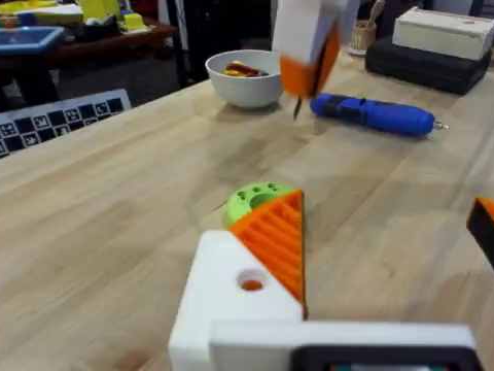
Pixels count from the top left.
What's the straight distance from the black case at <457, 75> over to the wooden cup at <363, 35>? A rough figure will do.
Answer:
roughly 12 inches
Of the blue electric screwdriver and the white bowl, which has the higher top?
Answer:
It's the white bowl.
